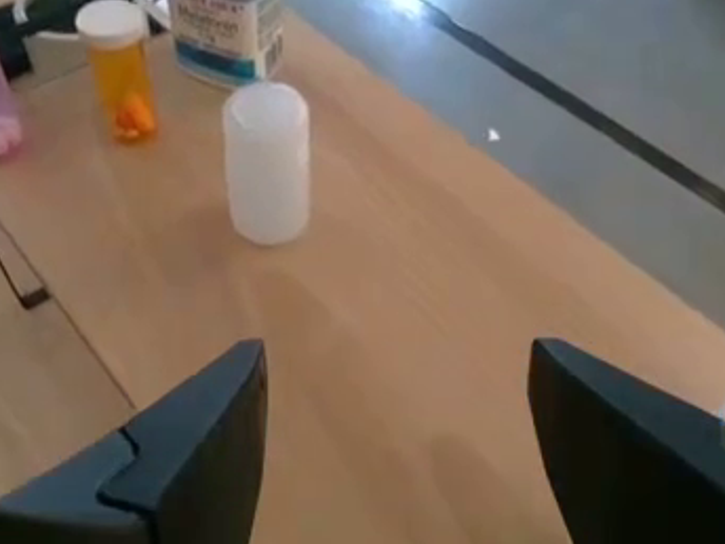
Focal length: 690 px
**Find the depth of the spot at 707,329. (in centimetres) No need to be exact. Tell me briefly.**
Maybe 28 cm.

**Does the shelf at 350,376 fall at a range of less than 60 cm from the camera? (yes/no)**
Yes

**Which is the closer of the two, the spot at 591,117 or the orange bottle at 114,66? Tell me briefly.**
The orange bottle at 114,66, I think.

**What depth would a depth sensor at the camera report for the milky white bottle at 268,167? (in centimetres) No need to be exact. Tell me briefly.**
The depth is 25 cm.

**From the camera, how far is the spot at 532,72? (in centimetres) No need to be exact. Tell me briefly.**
The camera is 199 cm from the spot at 532,72.

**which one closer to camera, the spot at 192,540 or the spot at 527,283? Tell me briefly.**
The spot at 192,540 is the nearer one.

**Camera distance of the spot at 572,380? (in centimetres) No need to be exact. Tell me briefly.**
Approximately 9 cm.

